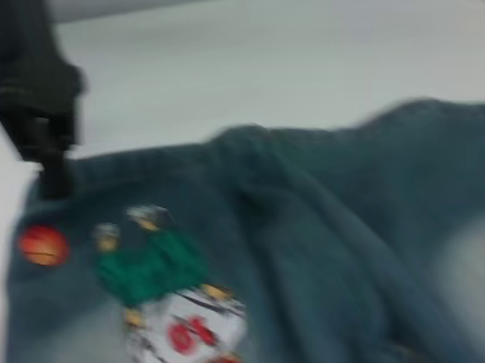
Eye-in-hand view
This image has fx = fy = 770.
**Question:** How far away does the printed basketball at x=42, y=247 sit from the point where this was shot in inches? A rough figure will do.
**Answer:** approximately 17 inches

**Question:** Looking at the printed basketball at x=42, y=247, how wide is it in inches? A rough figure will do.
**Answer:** approximately 1 inch

